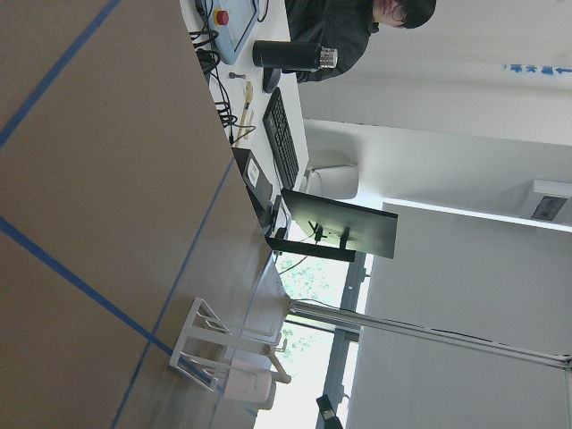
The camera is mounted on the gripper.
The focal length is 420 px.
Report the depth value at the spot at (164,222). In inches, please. Somewhere near 26.1 in.
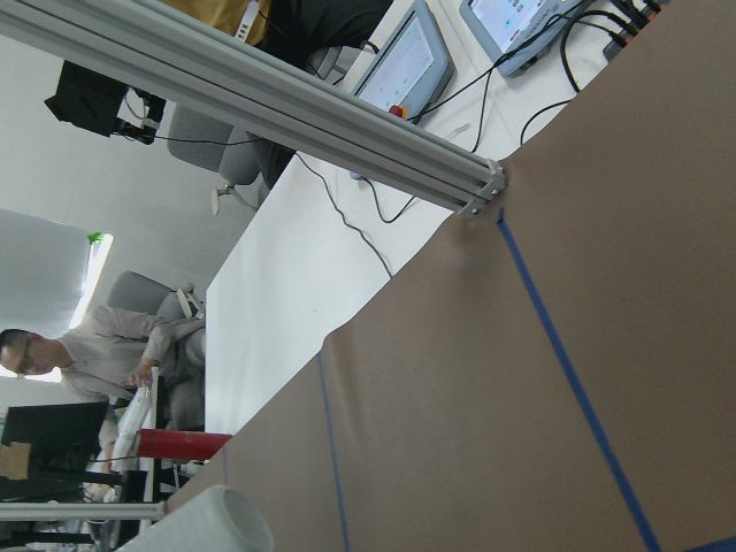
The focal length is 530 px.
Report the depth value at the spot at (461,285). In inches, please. Somewhere near 24.1 in.
